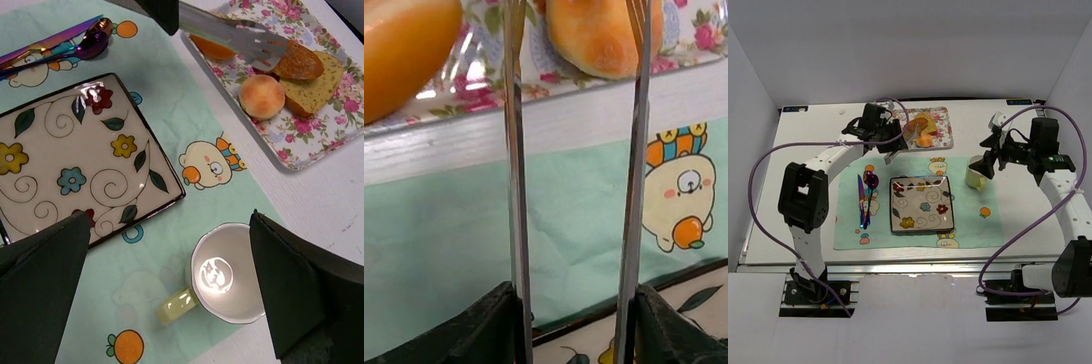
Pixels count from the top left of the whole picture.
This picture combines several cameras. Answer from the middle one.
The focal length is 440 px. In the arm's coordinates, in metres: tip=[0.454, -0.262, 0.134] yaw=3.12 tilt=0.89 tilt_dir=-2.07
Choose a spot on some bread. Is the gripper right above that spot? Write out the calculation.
Bread: at (597, 25)
Spot straight below the gripper: (487, 252)
Offset right in the image: about 0.048 m
Offset up in the image: about 0.116 m
Image right, in the arm's axes = (cos(yaw), sin(yaw)) = (cos(3.12), sin(3.12)) = (-1.000, 0.022)
Image up, in the arm's axes = (-sin(yaw), cos(yaw)) = (-0.022, -1.000)
Move = offset right * image right + offset up * image up = 0.048 * (-1.000, 0.022) + 0.116 * (-0.022, -1.000) = (-0.051, -0.115) m
Target = tip + move = (0.454, -0.262) + (-0.051, -0.115) = (0.403, -0.377) m
Length of the move = sqrt((-0.051)^2 + (-0.115)^2) = 0.126 m
Lined up (within 0.02 m)? 0.126 >= 0.02, so no
